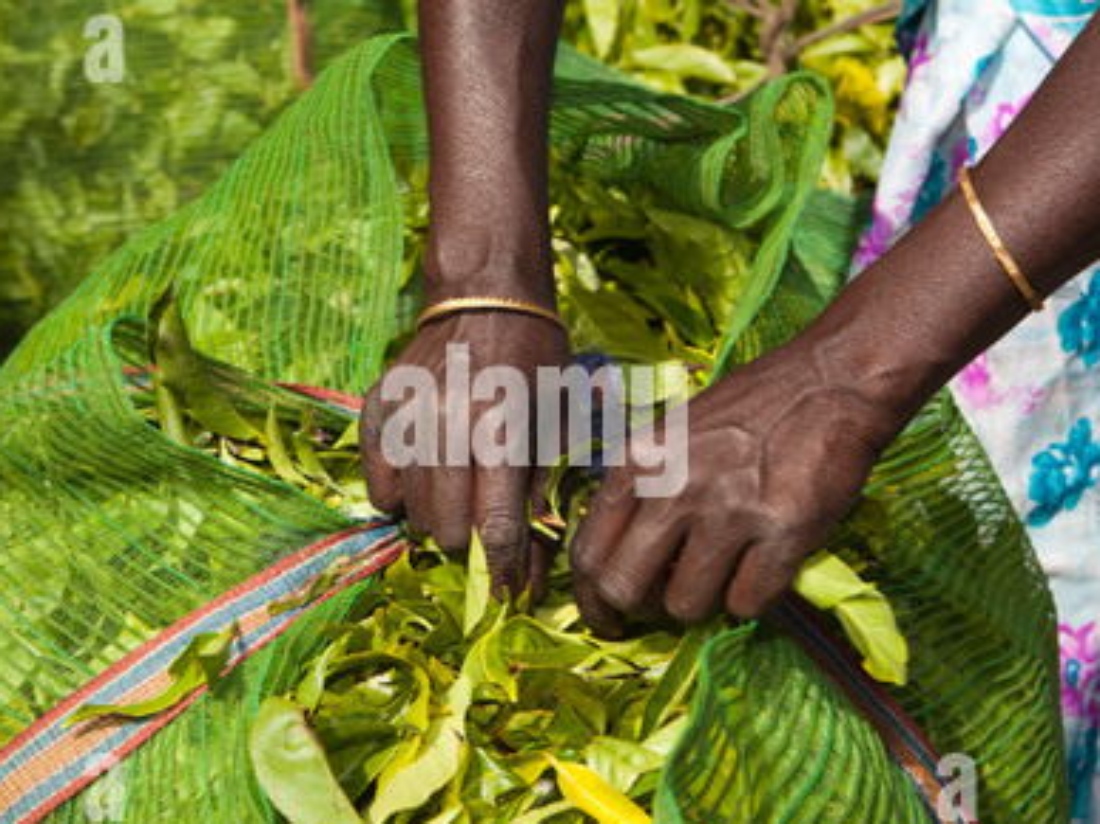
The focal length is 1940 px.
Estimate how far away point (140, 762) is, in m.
0.853
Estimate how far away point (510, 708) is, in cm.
88.4
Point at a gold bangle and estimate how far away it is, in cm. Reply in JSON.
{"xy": [487, 305], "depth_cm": 91.7}
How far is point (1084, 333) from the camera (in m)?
1.055
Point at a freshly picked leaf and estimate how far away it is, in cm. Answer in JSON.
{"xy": [180, 671], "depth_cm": 84.8}
